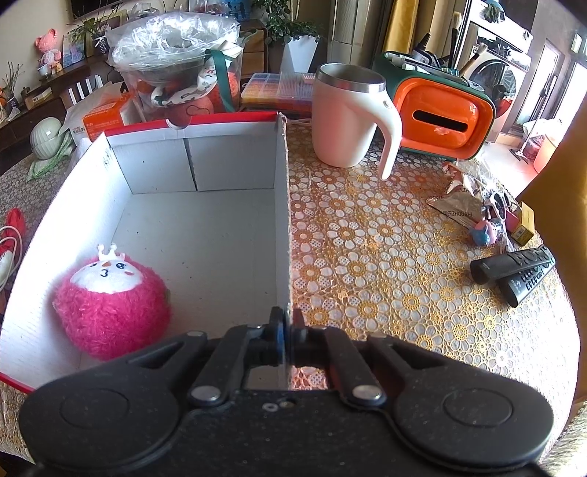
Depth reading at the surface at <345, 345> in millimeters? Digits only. 81
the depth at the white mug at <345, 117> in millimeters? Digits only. 291
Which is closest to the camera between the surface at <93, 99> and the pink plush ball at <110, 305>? pink plush ball at <110, 305>
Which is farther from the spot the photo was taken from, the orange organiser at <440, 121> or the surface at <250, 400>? orange organiser at <440, 121>
